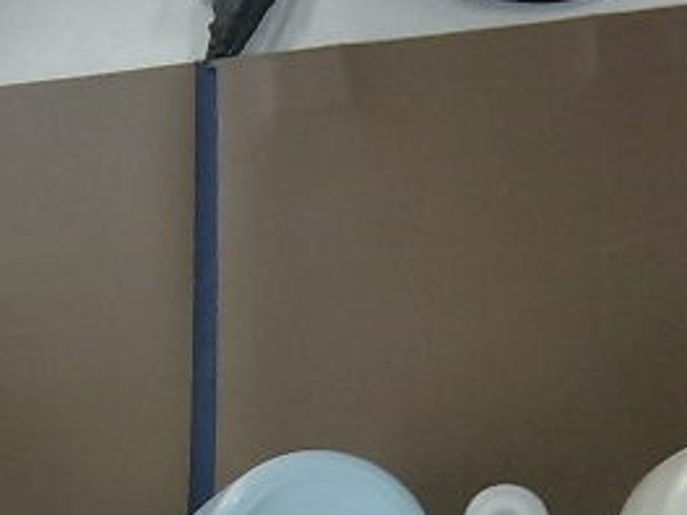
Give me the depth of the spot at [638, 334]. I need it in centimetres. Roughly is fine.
Depth: 45 centimetres.

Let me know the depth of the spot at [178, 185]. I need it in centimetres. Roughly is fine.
It's roughly 52 centimetres from the lens.

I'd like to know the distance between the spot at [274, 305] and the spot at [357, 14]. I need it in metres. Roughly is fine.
My estimate is 0.20 metres.

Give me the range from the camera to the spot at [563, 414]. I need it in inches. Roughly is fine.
The camera is 17 inches from the spot at [563, 414].

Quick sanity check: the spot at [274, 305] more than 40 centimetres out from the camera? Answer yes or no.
yes

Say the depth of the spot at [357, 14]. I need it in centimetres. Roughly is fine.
Looks like 63 centimetres.

